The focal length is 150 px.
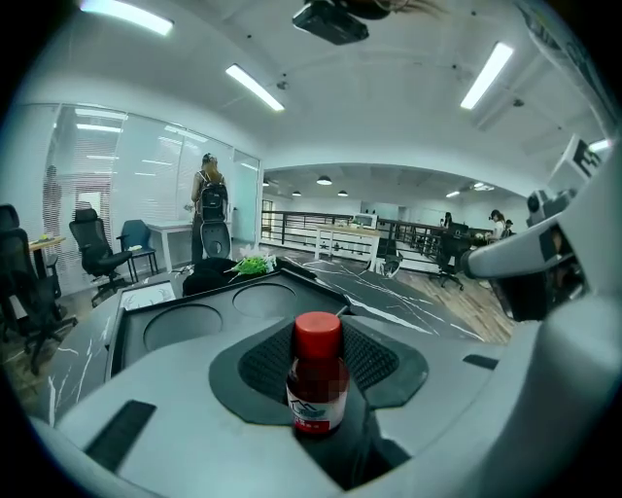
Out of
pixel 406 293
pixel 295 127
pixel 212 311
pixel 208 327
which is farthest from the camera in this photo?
pixel 295 127

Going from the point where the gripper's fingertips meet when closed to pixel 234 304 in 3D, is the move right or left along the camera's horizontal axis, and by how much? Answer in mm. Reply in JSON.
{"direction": "left", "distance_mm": 106}

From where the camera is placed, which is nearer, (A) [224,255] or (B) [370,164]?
(A) [224,255]

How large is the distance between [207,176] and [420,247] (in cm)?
441.3

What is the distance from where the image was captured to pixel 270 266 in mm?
432

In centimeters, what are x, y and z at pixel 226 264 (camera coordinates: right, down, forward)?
(-26.0, 5.2, 40.2)

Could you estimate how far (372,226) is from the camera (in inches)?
100.34

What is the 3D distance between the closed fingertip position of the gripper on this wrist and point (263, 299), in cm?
10.7

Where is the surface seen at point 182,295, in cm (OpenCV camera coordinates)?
(-28.5, 10.5, 24.7)

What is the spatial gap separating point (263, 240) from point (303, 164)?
2.392 m

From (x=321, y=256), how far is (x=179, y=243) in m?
2.754

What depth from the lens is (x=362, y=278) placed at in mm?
450

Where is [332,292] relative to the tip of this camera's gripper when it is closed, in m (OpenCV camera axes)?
(0.019, 0.010, 0.089)

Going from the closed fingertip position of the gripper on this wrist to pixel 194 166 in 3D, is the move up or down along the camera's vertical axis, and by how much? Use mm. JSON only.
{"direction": "up", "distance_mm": 1484}

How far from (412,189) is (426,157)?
205.8 cm

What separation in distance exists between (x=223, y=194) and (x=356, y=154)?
2.702 metres

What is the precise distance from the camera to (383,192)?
442.4cm

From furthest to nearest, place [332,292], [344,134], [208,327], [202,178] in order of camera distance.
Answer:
[344,134] → [202,178] → [332,292] → [208,327]

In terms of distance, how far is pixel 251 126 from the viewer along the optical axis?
282.4cm

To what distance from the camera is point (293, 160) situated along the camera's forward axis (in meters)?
3.324

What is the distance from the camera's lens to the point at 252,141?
301.2cm

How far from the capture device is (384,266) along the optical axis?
7.929 ft

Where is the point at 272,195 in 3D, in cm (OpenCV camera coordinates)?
(-158.8, -197.7, 540.5)

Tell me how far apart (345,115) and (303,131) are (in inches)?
42.05

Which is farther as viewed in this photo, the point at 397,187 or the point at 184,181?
the point at 397,187

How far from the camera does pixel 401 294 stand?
0.357m

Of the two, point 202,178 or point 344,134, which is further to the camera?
point 344,134
